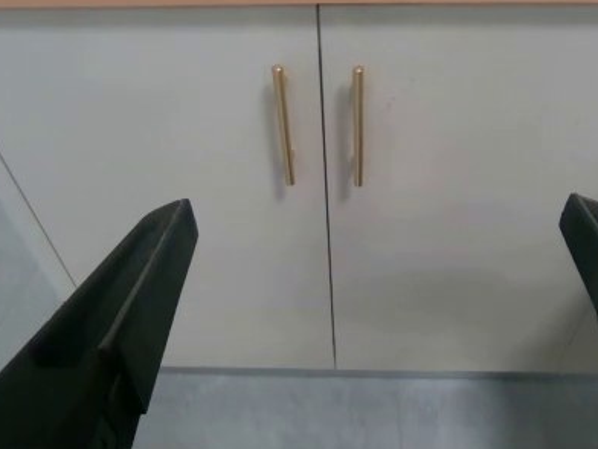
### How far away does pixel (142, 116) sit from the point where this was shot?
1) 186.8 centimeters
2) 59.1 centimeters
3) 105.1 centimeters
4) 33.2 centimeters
2

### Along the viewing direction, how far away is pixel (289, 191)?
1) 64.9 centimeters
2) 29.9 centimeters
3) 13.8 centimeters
1

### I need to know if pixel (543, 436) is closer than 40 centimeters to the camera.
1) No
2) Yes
1

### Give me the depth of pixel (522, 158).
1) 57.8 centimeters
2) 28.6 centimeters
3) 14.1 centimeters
1

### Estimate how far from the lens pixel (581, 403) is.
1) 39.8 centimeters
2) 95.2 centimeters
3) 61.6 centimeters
2

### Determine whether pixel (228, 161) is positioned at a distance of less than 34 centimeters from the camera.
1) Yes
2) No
2

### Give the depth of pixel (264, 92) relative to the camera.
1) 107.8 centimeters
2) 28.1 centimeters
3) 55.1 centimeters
3

